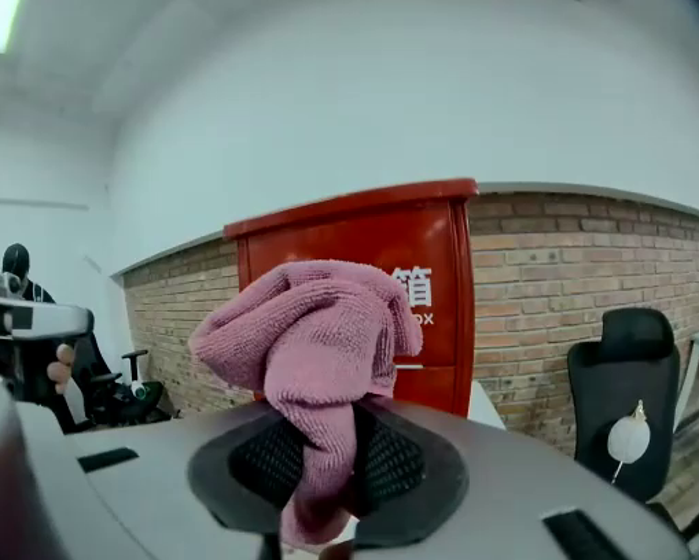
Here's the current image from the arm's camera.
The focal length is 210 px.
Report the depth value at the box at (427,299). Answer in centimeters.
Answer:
Roughly 22.8 centimeters
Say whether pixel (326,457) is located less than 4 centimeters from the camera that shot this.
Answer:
No
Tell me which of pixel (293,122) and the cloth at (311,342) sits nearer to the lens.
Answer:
The cloth at (311,342)
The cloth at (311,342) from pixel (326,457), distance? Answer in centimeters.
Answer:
Roughly 5.0 centimeters
